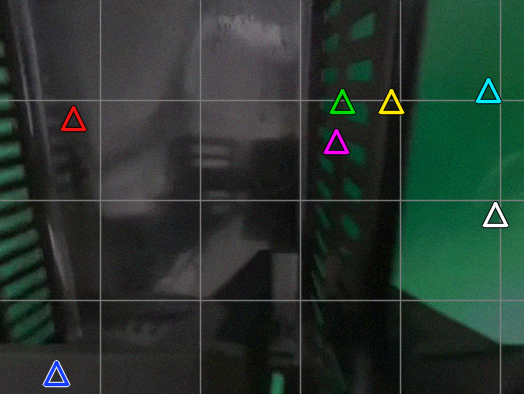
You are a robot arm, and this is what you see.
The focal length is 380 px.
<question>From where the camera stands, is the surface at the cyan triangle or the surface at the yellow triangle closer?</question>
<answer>the surface at the yellow triangle</answer>
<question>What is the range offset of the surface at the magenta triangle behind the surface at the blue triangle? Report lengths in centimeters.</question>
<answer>6.0 cm</answer>
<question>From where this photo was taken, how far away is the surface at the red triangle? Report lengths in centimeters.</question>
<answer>12.9 cm</answer>
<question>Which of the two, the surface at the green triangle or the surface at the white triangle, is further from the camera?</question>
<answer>the surface at the white triangle</answer>
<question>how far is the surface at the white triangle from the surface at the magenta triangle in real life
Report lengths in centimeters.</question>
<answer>5.8 cm</answer>
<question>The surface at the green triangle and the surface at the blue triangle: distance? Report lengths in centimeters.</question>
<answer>7.8 cm</answer>
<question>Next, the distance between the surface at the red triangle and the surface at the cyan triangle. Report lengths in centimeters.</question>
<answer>12.9 cm</answer>
